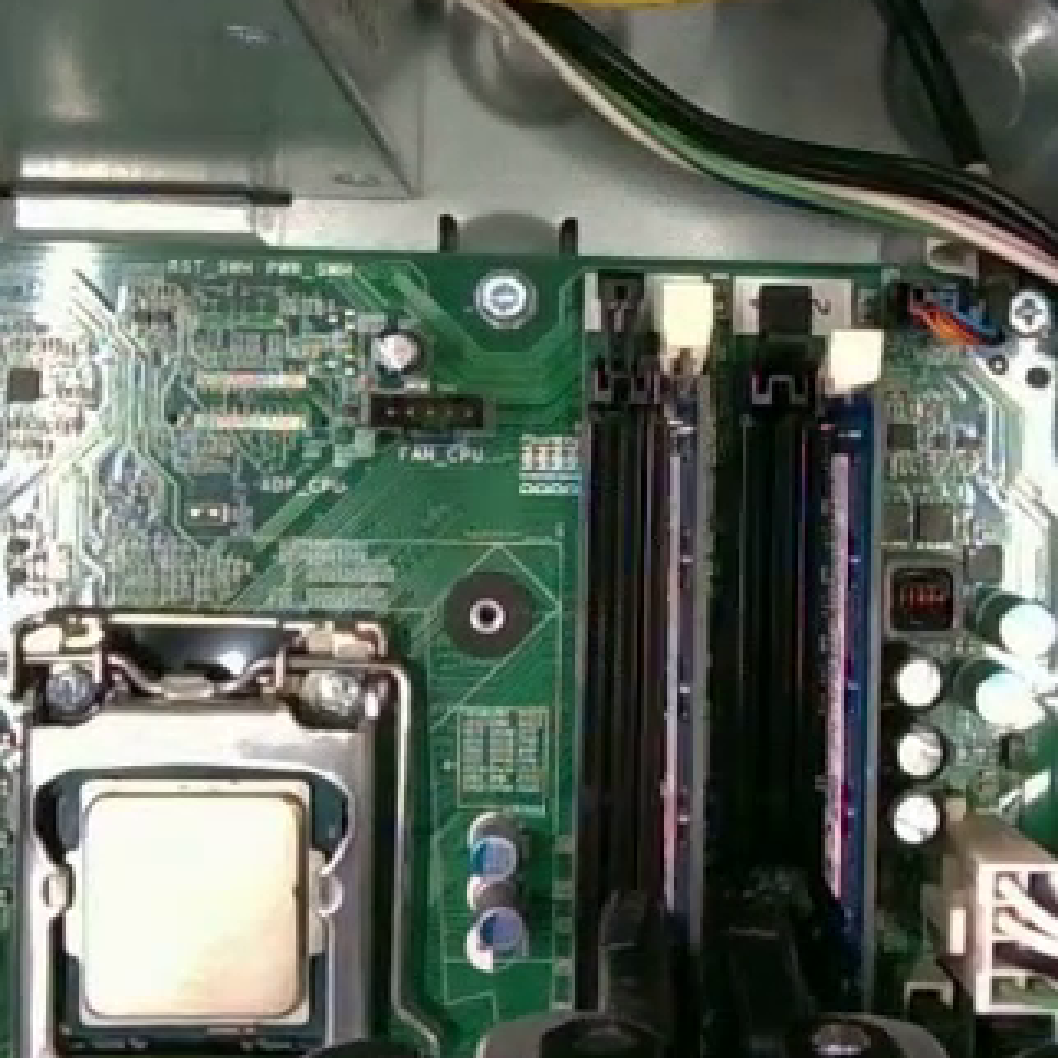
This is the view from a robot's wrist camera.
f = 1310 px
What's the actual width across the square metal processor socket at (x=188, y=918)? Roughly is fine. 3 centimeters
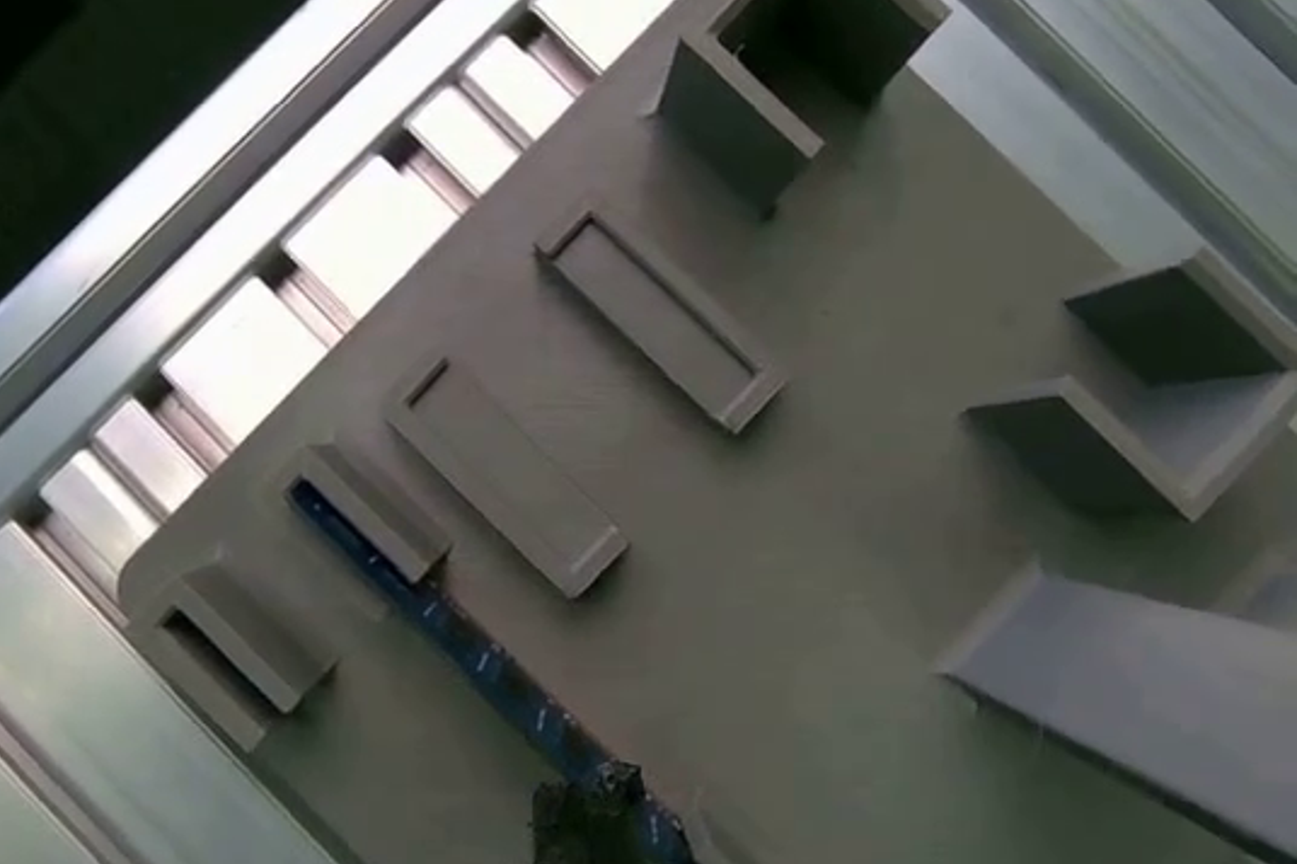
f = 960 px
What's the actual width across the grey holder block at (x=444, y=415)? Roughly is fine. 2 centimeters
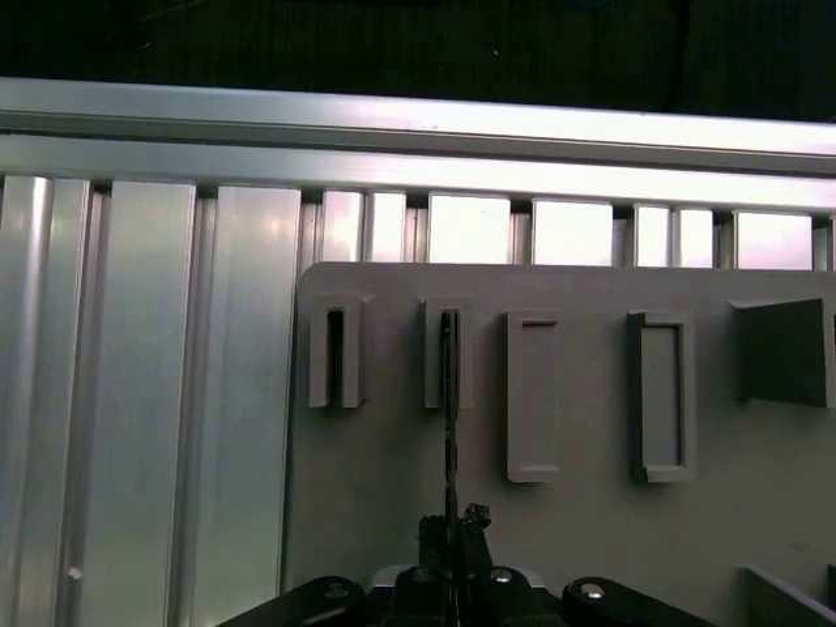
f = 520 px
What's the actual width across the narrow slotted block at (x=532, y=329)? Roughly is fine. 2 centimeters
